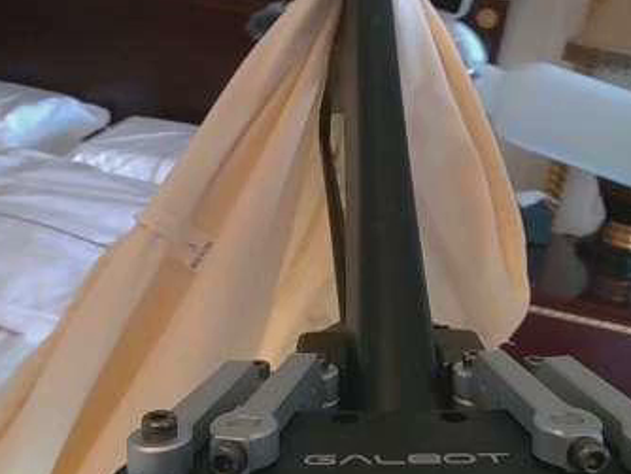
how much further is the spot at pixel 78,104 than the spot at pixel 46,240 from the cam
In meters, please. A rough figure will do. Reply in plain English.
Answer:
0.9 meters farther.
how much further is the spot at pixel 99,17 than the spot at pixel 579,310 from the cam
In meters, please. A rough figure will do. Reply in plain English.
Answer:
0.5 meters farther.
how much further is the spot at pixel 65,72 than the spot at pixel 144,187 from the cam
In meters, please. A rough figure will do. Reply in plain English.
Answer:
0.7 meters farther.
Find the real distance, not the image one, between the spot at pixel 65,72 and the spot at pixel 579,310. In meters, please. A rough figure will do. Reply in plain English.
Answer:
They're about 1.4 meters apart.
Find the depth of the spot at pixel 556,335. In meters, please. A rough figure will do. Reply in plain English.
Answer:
It's roughly 1.4 meters from the lens.
